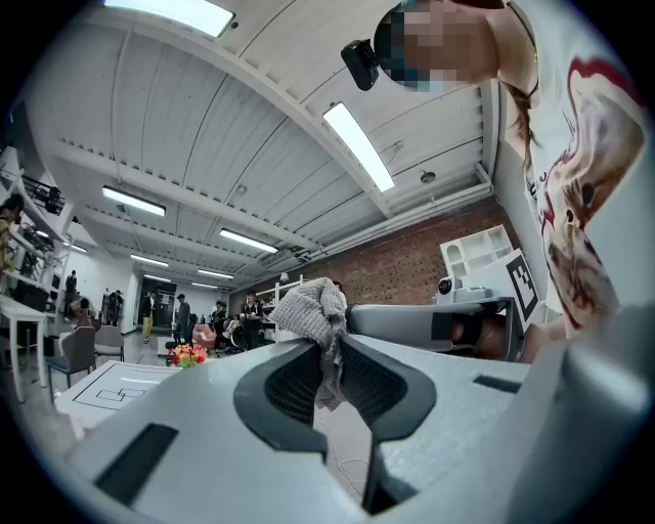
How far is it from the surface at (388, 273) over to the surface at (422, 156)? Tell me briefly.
It comes to 204 centimetres.

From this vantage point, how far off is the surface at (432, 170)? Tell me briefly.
Estimated at 191 centimetres.

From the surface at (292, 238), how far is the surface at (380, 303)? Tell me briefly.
229 centimetres or so.

